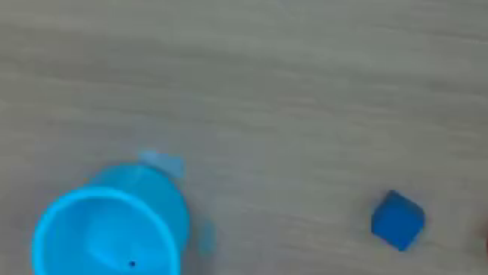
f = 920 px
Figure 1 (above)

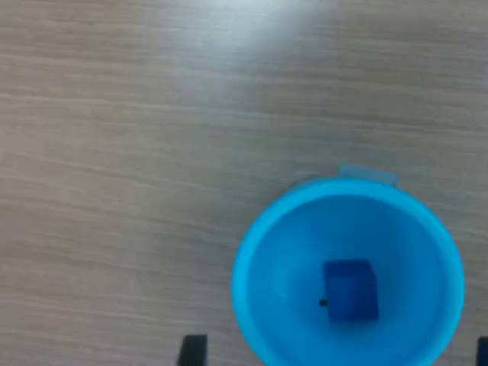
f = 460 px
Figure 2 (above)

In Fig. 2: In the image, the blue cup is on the right.
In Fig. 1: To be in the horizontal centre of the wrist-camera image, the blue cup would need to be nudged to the right.
